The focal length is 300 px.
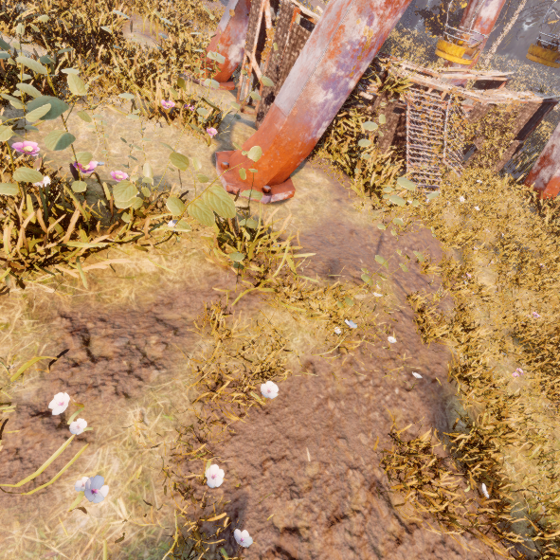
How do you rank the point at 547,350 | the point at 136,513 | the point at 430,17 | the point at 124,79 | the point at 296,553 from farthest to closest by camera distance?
the point at 430,17 > the point at 124,79 > the point at 547,350 > the point at 296,553 > the point at 136,513

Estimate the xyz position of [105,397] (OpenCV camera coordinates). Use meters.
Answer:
(-2.28, 1.54, 4.02)

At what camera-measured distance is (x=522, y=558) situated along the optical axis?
425 centimetres

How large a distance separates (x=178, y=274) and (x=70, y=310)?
198 cm

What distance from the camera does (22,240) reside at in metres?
4.58

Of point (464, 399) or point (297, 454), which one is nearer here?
point (297, 454)

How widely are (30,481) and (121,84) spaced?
1158 centimetres

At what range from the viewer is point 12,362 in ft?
13.1

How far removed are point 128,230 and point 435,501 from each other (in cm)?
665

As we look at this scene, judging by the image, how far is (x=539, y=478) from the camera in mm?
5067

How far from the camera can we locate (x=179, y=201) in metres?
5.63

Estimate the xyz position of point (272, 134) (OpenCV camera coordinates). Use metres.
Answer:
(-0.20, -4.04, 8.31)

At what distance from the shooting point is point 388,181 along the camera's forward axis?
410 inches

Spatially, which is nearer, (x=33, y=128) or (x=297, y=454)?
(x=297, y=454)

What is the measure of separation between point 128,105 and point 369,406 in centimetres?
1119

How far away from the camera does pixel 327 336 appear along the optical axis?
5.89 m

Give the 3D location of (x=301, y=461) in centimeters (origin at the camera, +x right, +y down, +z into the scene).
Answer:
(33, 267, 451)

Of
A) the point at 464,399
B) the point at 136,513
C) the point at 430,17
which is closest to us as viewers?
the point at 136,513

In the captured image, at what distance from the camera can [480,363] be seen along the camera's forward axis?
6.72m

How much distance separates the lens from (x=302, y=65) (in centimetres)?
773

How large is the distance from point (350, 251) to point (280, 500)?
233 inches

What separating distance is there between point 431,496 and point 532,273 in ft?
30.1

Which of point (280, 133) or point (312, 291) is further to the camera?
point (280, 133)
